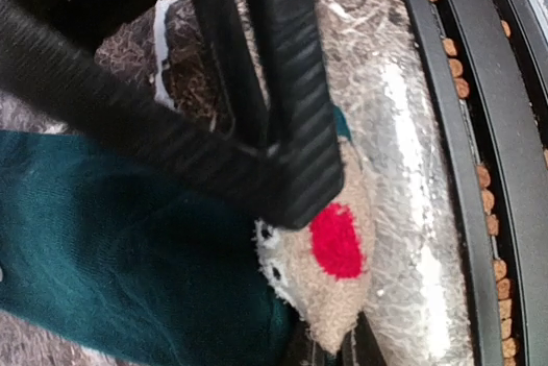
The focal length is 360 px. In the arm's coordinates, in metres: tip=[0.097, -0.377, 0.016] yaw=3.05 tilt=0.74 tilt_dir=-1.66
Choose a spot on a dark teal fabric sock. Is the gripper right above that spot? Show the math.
Dark teal fabric sock: at (123, 262)
Going straight down, the gripper lands at: (332, 314)
Error right in the image ≈ -0.068 m
Error up in the image ≈ 0.013 m
Image right, in the arm's axes = (cos(yaw), sin(yaw)) = (cos(3.05), sin(3.05)) = (-0.996, 0.091)
Image up, in the arm's axes = (-sin(yaw), cos(yaw)) = (-0.091, -0.996)
Move = error right × image right + error up × image up = -0.068 × (-0.996, 0.091) + 0.013 × (-0.091, -0.996) = (0.067, -0.019) m
Target = tip + move = (0.097, -0.377) + (0.067, -0.019) = (0.164, -0.396) m
Length of the move = √(0.067² + (-0.019)²) = 0.070 m
Lined up (within 0.02 m)? 0.070 ≥ 0.02, so no
